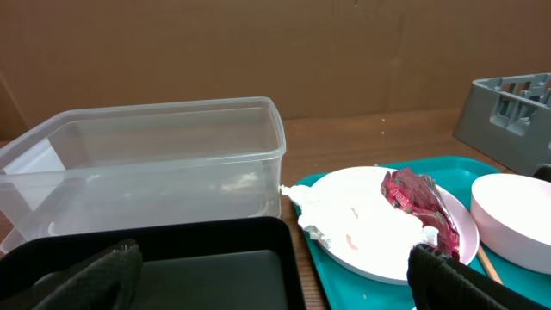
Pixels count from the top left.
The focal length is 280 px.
(1) How should I move, left or right, to get my gripper in line with the bowl at column 511, row 196?
A: right B: left
Solution: A
(2) how much further does the gripper need to advance to be level with the plate at column 349, row 188
A: 5.0 inches B: 10.0 inches
Solution: B
(3) to reach the teal tray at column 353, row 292 do the jaws go right?
A: No B: Yes
Solution: B
(4) Align with the plate at column 349, row 188: left or right?
A: right B: left
Solution: A
(5) The teal tray — how far ahead of the fingertips along the approach axis?
A: 18.9 inches B: 8.9 inches C: 4.2 inches
Solution: C
